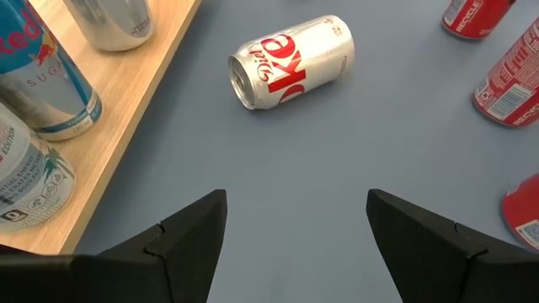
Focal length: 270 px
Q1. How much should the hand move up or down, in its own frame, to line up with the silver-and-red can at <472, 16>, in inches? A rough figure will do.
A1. up by 4 in

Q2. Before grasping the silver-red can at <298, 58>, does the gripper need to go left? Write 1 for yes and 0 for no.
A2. 0

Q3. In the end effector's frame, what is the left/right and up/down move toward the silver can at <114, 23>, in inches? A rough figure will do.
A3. left by 6 in, then up by 3 in

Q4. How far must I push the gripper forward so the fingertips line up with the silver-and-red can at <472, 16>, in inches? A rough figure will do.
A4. 11 in

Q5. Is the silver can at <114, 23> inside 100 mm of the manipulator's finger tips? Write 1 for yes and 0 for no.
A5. 0

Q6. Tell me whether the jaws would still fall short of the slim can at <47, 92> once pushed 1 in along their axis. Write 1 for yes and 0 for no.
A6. 1

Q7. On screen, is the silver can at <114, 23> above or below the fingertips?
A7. above

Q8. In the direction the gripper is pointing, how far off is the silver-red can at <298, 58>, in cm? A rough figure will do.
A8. 16 cm

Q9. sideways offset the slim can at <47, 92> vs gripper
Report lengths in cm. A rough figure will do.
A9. left by 15 cm

